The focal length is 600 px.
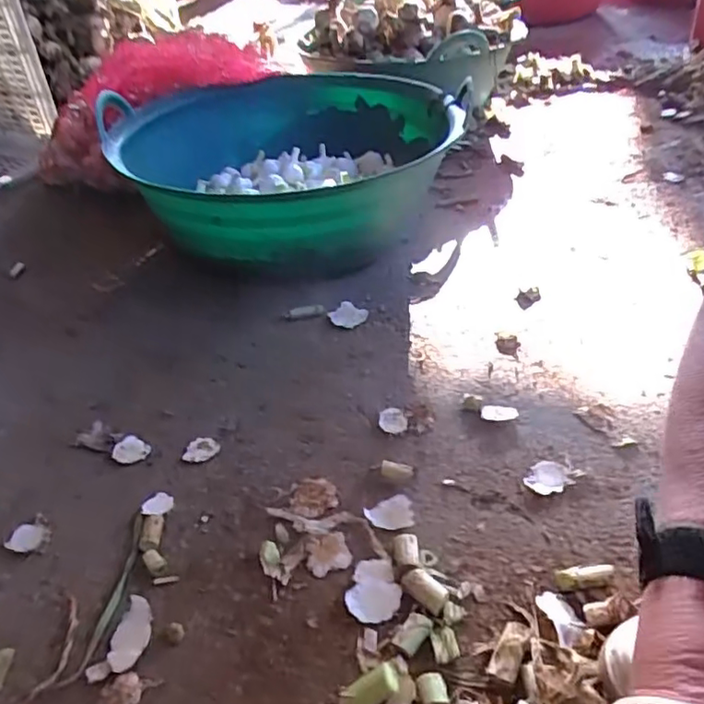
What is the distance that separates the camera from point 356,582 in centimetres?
49.1

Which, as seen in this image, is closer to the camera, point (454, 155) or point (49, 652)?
point (49, 652)

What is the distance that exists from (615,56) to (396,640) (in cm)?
173.0

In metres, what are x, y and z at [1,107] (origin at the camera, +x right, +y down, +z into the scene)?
(-0.806, -0.562, 1.383)

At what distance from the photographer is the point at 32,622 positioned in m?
0.49

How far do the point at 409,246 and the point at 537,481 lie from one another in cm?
50.6

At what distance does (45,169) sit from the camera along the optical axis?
4.000 feet

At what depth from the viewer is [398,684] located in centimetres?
42.3

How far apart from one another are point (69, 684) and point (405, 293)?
60.3 cm

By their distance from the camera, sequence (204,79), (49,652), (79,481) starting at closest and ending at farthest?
(49,652), (79,481), (204,79)

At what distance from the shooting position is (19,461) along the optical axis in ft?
2.06

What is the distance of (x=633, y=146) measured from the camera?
1.23 metres

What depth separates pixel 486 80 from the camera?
1323 mm

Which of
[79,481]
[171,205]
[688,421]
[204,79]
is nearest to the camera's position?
[688,421]

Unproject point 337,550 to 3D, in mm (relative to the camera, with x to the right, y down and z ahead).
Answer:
(-12, 173, 525)

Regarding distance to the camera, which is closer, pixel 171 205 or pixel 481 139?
pixel 171 205

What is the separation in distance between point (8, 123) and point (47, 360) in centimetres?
93.3

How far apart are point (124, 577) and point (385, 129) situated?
88.6cm

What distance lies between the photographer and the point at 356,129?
1164 mm

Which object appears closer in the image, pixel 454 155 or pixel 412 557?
pixel 412 557

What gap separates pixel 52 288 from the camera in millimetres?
916

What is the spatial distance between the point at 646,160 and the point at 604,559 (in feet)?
3.10

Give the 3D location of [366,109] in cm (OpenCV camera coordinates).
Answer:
(2.7, -46.2, 114.5)
